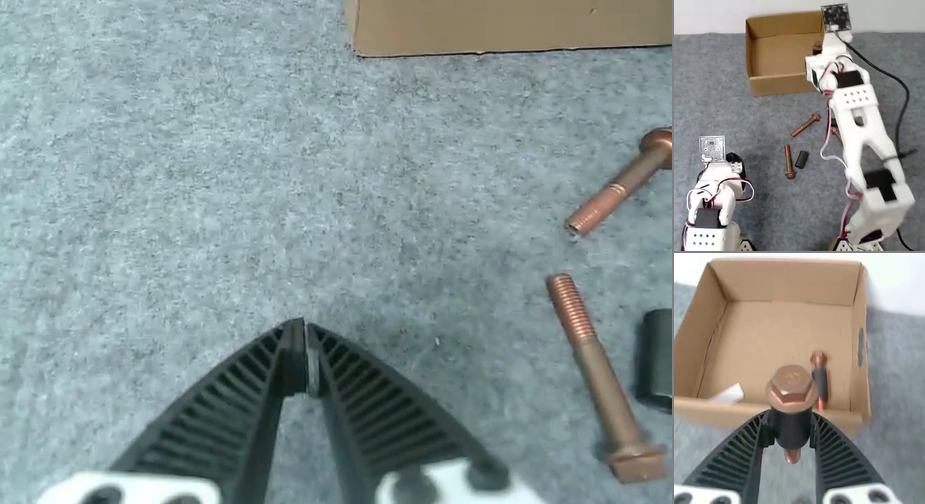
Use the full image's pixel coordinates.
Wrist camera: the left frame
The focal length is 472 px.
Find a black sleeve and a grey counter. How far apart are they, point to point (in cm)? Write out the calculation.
Black sleeve: at (658, 357), depth: about 16.8 cm
Grey counter: at (159, 157), depth: about 21.1 cm
Offset across the image: about 20.9 cm
Depth offset = 21.1 - 16.8 = 4.3 cm
Straight-line distance = sqrt(offset across the image^2 + depth offset^2) = sqrt(20.9^2 + 4.3^2) = 21.3 cm
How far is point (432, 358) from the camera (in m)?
0.177
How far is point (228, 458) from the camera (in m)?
0.082
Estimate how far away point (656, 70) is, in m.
0.255
